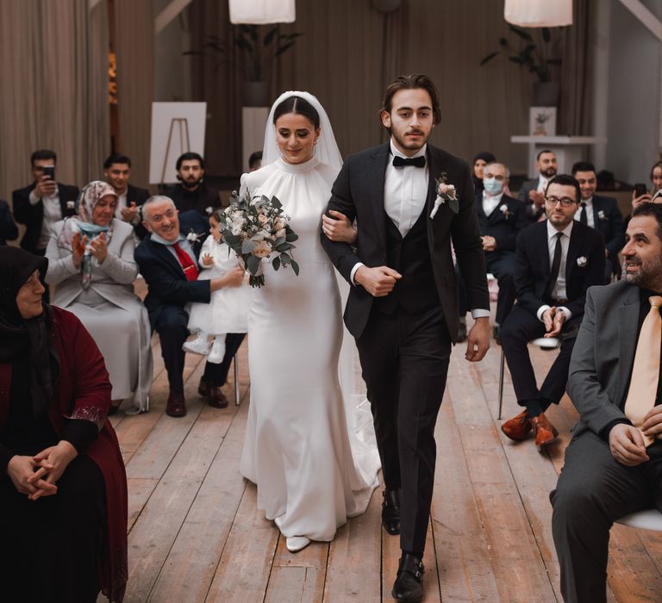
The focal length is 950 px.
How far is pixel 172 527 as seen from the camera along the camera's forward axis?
12.5 feet

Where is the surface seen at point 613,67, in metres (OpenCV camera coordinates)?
(4.07, -3.37, 13.67)

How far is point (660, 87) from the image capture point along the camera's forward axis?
36.6 ft

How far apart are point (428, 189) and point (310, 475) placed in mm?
1232

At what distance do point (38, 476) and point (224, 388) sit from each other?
3102mm

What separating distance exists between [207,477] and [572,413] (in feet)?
7.05

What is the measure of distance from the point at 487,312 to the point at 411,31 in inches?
487

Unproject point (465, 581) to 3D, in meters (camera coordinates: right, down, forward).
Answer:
(0.48, 0.99, 3.35)

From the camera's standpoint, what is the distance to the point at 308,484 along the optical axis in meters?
3.71

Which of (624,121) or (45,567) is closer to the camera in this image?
(45,567)

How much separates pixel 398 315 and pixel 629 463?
0.93m

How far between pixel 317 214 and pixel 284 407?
759 millimetres

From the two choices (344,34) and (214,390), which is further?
(344,34)

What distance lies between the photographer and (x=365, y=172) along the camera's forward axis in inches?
131

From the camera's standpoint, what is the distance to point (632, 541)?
3641 mm

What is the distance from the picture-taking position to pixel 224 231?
3596mm

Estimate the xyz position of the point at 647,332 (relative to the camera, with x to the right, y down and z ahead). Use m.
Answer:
(1.01, 0.10, 3.04)

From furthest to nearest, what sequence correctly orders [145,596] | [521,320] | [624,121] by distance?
1. [624,121]
2. [521,320]
3. [145,596]

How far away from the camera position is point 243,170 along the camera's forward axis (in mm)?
14453

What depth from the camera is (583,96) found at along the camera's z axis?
14516mm

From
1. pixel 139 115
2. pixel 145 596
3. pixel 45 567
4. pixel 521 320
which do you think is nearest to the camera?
pixel 45 567

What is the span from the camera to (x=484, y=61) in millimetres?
14625

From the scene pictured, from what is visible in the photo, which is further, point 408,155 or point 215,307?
point 215,307
